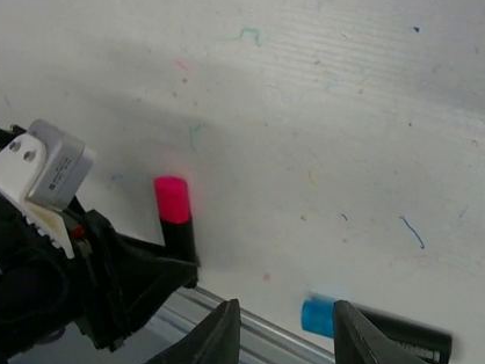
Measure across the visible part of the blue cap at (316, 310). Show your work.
Real size ~ 2.5 cm
Edges: (316, 332), (317, 297)
Apparent size = sqrt((317 - 316)**2 + (332 - 297)**2) = 35 px
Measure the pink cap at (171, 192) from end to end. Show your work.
Real size ~ 3.7 cm
Edges: (169, 176), (175, 222)
Apparent size = sqrt((175 - 169)**2 + (222 - 176)**2) = 46 px
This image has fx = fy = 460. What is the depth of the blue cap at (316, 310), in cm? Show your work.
Depth = focal length * real size / apparent size = 460 * 2.5 / 35 = 32.9 cm
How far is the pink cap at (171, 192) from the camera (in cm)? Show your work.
Depth = focal length * real size / apparent size = 460 * 3.7 / 46 = 37.0 cm
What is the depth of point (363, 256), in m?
0.30
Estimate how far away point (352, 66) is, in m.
0.25
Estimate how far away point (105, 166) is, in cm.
40.1
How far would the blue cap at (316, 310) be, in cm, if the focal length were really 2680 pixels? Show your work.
Depth = focal length * real size / apparent size = 2680 * 2.5 / 35 = 191.4 cm
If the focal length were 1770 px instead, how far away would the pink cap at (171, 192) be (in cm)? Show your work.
Depth = focal length * real size / apparent size = 1770 * 3.7 / 46 = 142.4 cm
